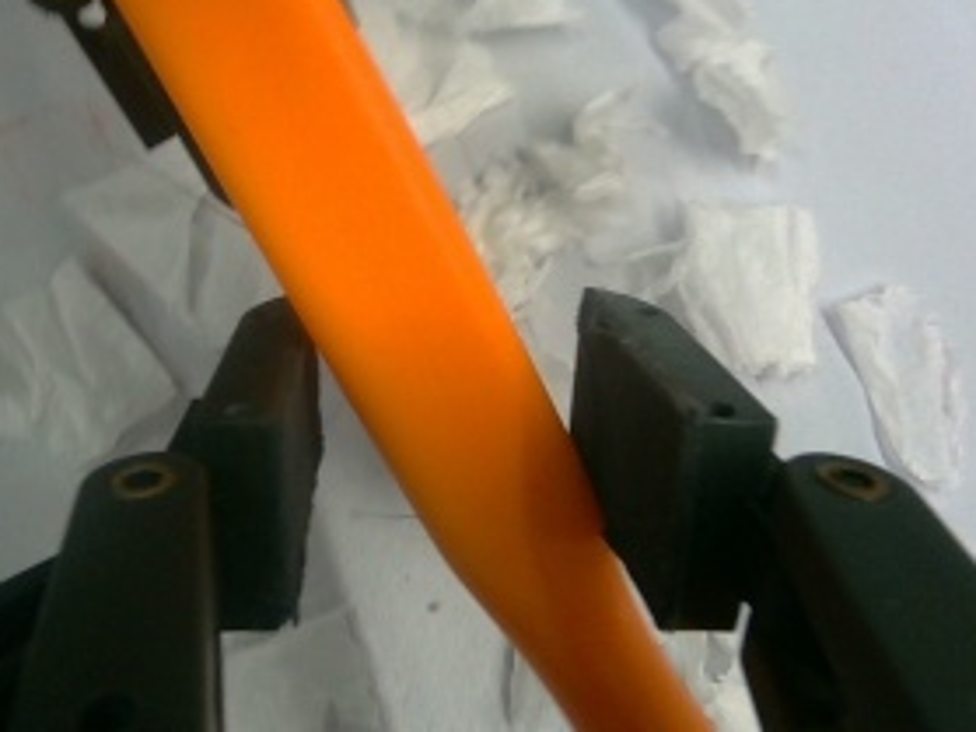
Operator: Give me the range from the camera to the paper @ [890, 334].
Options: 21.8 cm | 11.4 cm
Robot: 21.8 cm
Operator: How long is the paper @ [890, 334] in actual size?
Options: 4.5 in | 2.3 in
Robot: 2.3 in
